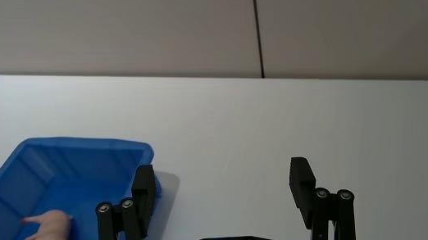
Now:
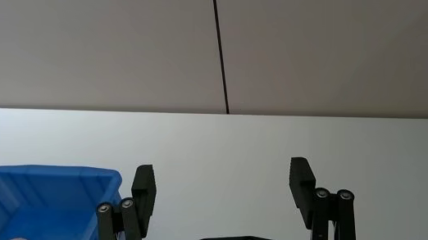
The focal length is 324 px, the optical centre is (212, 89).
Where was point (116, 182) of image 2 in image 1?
[148, 155]
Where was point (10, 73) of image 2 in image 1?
[36, 41]
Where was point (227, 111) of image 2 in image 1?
[262, 75]
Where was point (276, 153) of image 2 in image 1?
[318, 122]
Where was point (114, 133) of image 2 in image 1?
[144, 100]
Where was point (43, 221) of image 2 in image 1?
[78, 192]
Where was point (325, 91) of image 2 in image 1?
[374, 52]
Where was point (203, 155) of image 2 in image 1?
[238, 124]
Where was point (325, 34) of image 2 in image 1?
out of view
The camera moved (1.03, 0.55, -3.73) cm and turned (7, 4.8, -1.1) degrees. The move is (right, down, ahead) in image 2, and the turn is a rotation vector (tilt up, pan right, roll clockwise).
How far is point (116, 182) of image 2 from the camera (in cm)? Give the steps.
Same point in image 1: (148, 155)
Lens distortion: small
Without the rotation = (148, 155) rotated by (-7, -4.8, 1.1) degrees = (115, 198)
Parallax in y = 198 − 182 = 16 px
Pixels from centre = 198 − 89 = 109 px
Depth = (focal length × move down − pixels from centre × move ahead) / parallax = (324 × 0.55 − 109 × (-3.73)) / 16 = (178.2 − (-406.57)) / 16 = 584.77 / 16 = 36.5 cm
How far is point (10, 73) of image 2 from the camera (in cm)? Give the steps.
Same point in image 1: (36, 41)
Lens distortion: small
Without the rotation = (36, 41) rotated by (-7, -4.8, 1.1) degrees = (2, 76)
Parallax in x = 2 − 10 = -8 px, too small to triangulate
Estimated depth ≈ 60.8 cm
